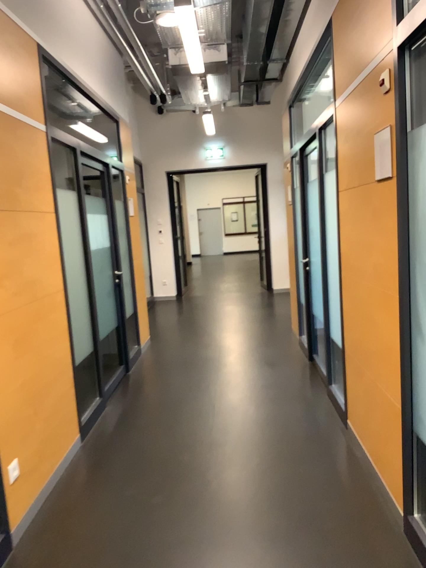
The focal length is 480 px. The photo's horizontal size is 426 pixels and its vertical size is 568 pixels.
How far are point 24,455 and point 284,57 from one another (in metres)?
4.06

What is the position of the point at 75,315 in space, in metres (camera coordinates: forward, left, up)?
(3.48, 1.01, -0.24)

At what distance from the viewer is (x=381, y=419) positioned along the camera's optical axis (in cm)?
230

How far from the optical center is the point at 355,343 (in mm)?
2791

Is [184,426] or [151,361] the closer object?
[184,426]

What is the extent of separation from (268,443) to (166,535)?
1008 millimetres

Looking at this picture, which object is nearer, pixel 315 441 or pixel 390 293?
pixel 390 293

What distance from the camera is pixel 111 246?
4.61 m

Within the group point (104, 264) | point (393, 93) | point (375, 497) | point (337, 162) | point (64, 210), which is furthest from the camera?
point (104, 264)

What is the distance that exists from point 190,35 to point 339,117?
1.85m

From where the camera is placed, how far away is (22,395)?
2.44 metres

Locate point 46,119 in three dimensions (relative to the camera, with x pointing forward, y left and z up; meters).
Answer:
(2.99, 1.05, 1.02)

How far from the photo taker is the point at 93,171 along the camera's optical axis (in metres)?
4.02

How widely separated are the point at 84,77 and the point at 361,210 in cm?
262

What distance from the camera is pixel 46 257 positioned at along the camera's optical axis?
2.86 metres

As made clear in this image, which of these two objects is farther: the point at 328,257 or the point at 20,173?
the point at 328,257

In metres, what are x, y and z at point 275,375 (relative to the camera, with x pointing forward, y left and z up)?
(4.38, -0.56, -0.85)

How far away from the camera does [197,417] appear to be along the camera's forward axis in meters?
3.55

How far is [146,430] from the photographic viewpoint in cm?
339

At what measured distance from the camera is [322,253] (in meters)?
3.62

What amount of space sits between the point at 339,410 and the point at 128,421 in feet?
5.11

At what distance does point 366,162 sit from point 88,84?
2.63 m

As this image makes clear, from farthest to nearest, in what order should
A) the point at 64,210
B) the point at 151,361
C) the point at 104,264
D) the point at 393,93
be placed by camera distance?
the point at 151,361 → the point at 104,264 → the point at 64,210 → the point at 393,93
